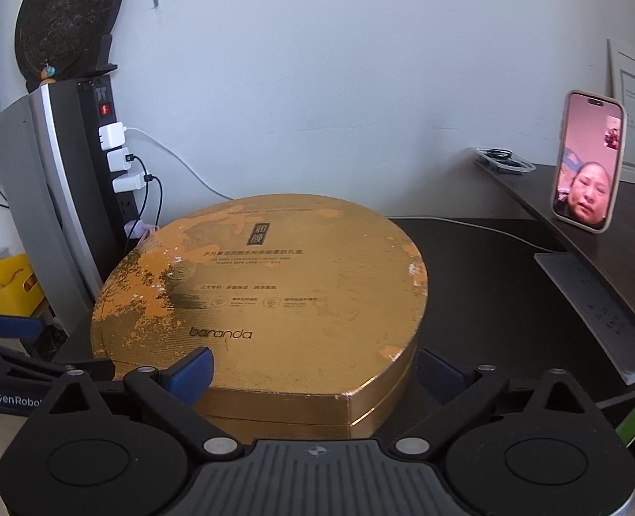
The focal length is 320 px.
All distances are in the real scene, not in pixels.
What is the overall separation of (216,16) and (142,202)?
0.439 meters

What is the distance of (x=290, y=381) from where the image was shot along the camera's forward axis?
0.222 m

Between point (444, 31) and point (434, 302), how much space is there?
48.4cm

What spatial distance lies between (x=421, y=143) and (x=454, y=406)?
59.7 cm

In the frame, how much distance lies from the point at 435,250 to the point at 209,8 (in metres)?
0.624

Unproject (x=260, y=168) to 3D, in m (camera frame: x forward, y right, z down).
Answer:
(0.641, -0.115, -0.180)

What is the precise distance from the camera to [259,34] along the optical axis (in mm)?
502

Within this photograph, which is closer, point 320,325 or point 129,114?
point 320,325

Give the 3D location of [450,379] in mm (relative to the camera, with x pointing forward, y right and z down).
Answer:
(99, 45, 41)

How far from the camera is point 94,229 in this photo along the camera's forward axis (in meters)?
0.556

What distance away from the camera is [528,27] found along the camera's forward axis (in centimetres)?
42.2

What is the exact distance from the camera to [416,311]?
10.54 inches

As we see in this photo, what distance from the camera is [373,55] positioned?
0.509 metres

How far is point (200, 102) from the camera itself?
1.884 ft

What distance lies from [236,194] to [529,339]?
23.48 inches

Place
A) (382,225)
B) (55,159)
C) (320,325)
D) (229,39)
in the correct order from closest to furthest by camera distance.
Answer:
(320,325) < (382,225) < (55,159) < (229,39)

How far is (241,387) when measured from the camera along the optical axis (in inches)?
8.66

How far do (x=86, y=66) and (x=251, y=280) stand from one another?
1.938ft

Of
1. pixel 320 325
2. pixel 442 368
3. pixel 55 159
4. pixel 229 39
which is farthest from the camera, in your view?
pixel 229 39

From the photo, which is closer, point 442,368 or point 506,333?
point 442,368

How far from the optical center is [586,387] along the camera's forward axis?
0.837ft

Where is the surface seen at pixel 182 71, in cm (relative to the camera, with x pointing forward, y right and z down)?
(54.1, -26.8, -37.4)

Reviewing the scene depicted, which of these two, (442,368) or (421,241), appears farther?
(421,241)
